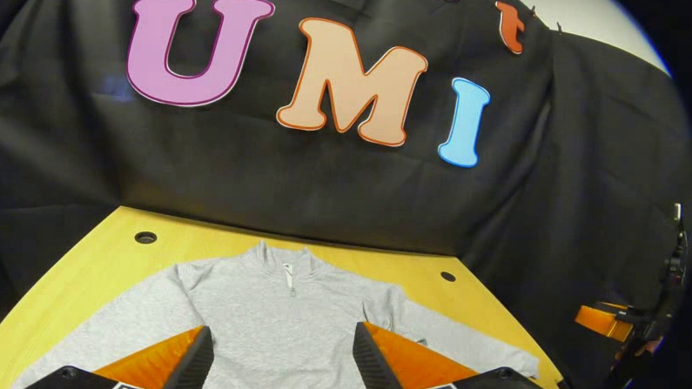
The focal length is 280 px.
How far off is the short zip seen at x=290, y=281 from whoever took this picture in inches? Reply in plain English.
20.8 inches.
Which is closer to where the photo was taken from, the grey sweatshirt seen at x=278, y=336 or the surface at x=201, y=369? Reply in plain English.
The surface at x=201, y=369 sits closer.
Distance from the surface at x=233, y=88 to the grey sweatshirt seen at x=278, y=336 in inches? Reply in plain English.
Close to 21.4 inches.
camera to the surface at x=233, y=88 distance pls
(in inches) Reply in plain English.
Roughly 19.9 inches from the viewpoint.
